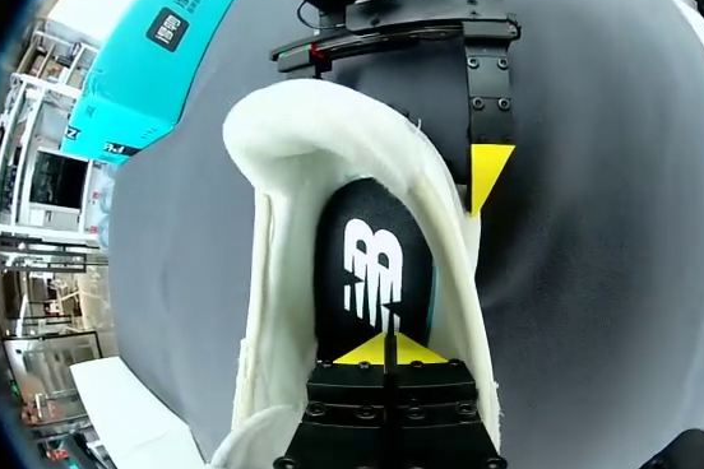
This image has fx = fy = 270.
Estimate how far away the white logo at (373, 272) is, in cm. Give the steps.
Actual span ≈ 4.4 cm
Edge pixels: (373, 232), (373, 325)
Span in pixels = 325 − 232 = 93 px
Distance from the camera = focal length × actual span ÷ span in pixels = 270 × 4.4 ÷ 93 = 12.8 cm
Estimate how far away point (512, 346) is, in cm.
13.8
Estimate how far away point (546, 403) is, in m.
0.128
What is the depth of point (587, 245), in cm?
13.0
